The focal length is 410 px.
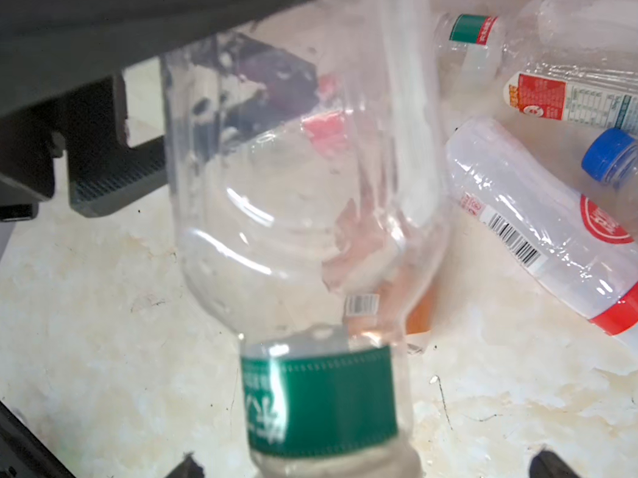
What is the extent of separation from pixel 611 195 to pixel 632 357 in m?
0.098

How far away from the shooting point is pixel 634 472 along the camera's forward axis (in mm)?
220

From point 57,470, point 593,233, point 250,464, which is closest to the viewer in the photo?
point 593,233

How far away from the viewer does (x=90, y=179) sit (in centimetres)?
12.6

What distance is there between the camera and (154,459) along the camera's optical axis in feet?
1.312

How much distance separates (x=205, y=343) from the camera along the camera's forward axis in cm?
39.7

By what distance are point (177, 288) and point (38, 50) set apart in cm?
38.5

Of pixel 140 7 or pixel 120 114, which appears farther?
pixel 120 114

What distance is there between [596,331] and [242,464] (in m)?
0.292

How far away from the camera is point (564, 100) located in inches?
9.62

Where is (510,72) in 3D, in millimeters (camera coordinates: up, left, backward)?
(100, -124, -252)

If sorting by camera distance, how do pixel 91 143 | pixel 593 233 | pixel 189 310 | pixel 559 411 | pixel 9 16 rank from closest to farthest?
1. pixel 9 16
2. pixel 91 143
3. pixel 593 233
4. pixel 559 411
5. pixel 189 310

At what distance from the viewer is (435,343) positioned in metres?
0.292

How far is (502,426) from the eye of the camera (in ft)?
0.852

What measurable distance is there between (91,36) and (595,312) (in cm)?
25.0

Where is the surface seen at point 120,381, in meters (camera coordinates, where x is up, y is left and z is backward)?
(-0.136, 0.196, -0.441)

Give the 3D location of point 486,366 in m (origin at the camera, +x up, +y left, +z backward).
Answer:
(-0.083, -0.117, -0.271)

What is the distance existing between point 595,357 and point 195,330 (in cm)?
33.5

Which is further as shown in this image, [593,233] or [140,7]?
[593,233]

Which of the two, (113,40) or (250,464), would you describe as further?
(250,464)

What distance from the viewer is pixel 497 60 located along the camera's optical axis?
0.262 meters

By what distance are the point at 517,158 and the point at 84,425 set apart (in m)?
0.477

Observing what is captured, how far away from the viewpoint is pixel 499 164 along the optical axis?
0.236 m
